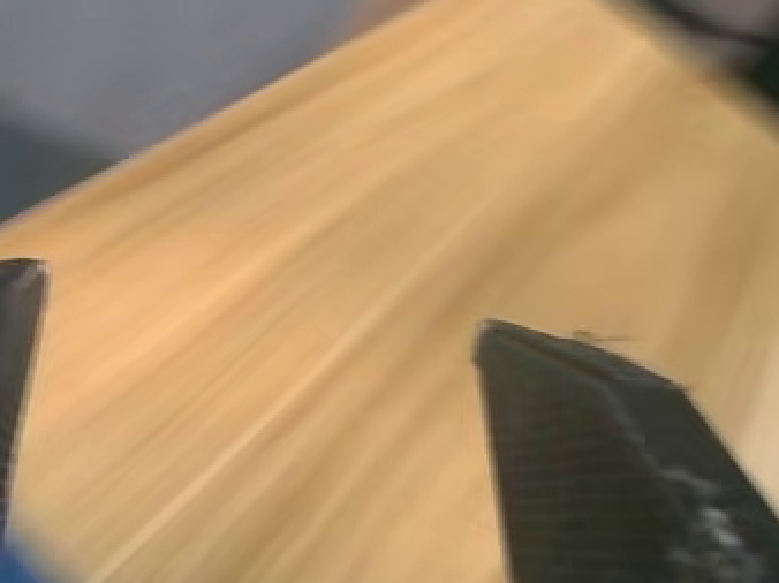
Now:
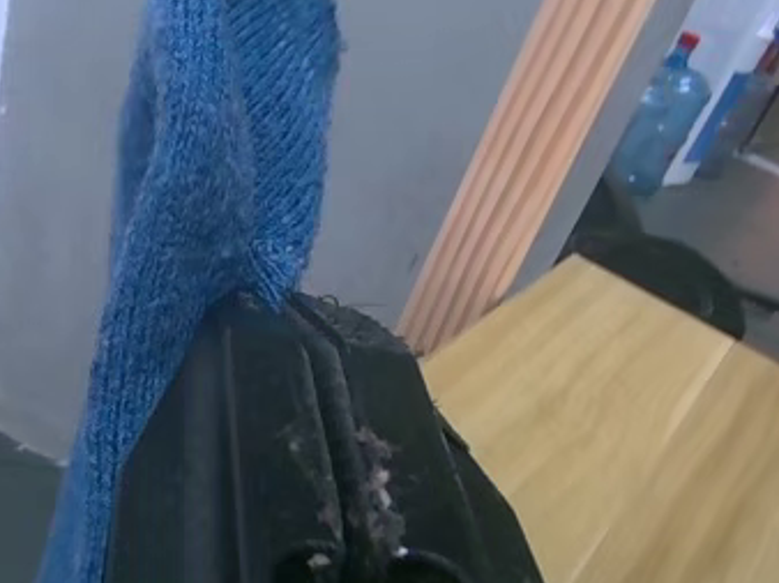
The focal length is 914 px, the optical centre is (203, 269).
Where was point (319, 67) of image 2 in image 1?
moved
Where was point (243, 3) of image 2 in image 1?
moved
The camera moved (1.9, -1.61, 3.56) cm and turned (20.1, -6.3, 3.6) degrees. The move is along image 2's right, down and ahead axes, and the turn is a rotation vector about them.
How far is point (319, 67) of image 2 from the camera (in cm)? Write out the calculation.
In image 1: it moved, so can't triangulate
Depth ≈ 10.1 cm
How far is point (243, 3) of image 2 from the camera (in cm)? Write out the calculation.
In image 1: it moved, so can't triangulate
Depth ≈ 9.8 cm
